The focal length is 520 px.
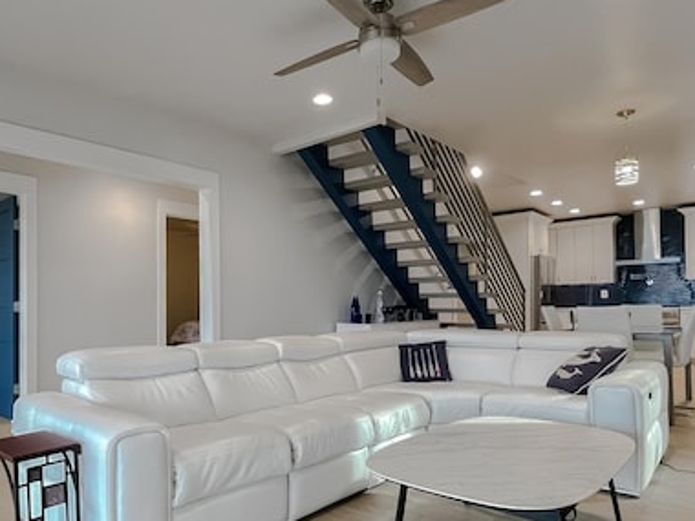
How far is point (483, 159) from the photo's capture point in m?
6.03

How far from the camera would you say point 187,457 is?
1.98 metres

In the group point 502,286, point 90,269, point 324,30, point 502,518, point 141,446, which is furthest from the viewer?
point 502,286

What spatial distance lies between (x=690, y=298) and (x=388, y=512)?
8675 mm

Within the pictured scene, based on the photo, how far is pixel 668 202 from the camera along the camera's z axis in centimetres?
898

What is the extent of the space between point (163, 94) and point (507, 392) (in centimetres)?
326

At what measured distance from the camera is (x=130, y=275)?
5.35 metres

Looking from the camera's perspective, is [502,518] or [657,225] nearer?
[502,518]

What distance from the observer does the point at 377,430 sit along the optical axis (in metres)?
2.98

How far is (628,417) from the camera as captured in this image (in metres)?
2.95

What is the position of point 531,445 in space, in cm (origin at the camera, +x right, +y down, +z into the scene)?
(78, 81, 232)

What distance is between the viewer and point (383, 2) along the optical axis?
8.97 ft

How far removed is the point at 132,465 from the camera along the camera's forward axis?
1.74 m

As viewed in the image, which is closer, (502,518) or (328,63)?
(502,518)

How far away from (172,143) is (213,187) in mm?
514

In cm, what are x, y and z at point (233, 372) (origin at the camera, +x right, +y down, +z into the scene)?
(-70, 68, 304)

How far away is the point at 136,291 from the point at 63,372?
122 inches

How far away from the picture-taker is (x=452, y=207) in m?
5.27

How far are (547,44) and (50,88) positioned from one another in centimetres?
327

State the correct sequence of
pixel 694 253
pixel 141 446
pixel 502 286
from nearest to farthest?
pixel 141 446 → pixel 502 286 → pixel 694 253

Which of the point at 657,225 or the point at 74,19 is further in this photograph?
the point at 657,225

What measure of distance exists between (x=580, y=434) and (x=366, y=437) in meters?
1.06

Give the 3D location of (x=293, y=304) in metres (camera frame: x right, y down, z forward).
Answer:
(-0.58, 0.47, 5.37)
